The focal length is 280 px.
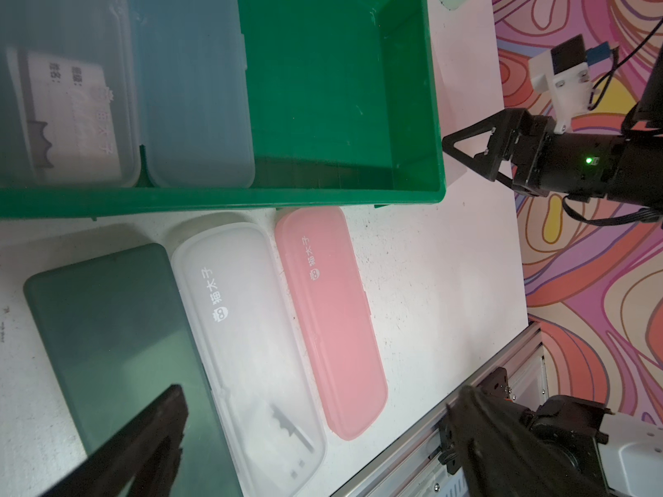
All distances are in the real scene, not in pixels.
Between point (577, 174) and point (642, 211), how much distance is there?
61mm

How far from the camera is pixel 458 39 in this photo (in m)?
0.47

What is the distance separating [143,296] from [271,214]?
0.382 ft

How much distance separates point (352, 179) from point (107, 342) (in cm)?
24.6

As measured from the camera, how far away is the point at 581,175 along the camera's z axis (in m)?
0.29

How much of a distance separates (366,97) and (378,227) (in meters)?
0.14

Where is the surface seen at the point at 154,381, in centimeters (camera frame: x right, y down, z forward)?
(-11.0, 7.7, 16.8)

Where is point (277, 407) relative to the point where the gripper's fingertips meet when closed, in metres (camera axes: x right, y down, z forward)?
(-0.040, 0.073, 0.132)

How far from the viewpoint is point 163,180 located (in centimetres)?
18.1

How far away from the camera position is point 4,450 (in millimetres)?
142

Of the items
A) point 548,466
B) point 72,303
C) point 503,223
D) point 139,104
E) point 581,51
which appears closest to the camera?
point 548,466

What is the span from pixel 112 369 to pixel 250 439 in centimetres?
11.2

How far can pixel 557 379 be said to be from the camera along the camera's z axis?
24.74 inches

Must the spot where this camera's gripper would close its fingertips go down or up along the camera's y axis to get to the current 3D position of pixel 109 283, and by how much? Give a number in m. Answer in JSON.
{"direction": "up", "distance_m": 0.030}

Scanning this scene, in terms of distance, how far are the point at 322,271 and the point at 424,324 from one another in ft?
0.64

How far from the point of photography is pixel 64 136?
0.477 feet

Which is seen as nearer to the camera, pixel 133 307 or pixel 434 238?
pixel 133 307

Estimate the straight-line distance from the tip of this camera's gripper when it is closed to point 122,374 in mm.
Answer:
136

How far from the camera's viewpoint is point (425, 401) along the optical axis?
375mm

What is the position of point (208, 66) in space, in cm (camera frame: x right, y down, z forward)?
(-9.2, -12.8, 20.2)

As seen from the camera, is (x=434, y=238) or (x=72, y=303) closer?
(x=72, y=303)

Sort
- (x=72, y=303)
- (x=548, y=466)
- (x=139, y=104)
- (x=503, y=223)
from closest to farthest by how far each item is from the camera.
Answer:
(x=548, y=466) < (x=72, y=303) < (x=139, y=104) < (x=503, y=223)

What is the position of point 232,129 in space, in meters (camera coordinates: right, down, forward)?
(-0.076, -0.086, 0.208)

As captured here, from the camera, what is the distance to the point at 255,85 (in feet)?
0.79

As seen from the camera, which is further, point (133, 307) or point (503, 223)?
point (503, 223)

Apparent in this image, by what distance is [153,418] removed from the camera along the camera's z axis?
0.08m

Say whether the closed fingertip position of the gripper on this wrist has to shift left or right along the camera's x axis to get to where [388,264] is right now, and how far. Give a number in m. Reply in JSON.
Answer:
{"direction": "right", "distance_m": 0.073}
